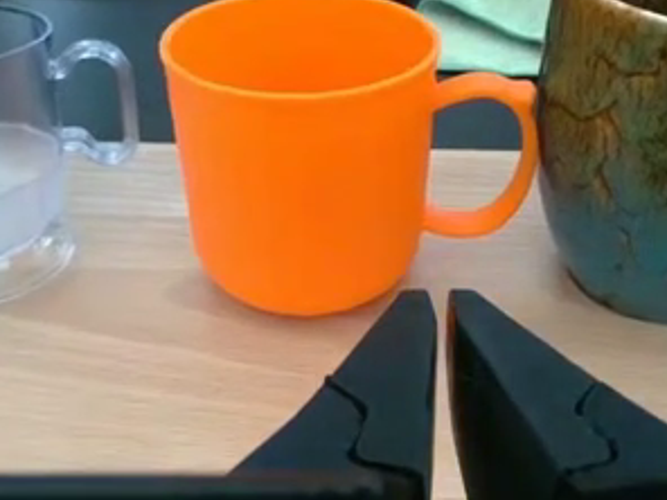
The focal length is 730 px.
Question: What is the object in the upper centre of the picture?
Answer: An orange mug

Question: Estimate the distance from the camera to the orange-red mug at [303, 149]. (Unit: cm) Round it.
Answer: I'd estimate 20 cm.

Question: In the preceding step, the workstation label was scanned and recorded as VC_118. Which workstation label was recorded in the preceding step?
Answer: The recorded workstation label was VC_118.

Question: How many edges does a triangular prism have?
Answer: Nine edges

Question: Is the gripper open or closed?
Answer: Almost fully closed

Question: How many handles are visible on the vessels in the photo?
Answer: Two handles are visible.

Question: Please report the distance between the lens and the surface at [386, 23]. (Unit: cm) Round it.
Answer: Approximately 25 cm.

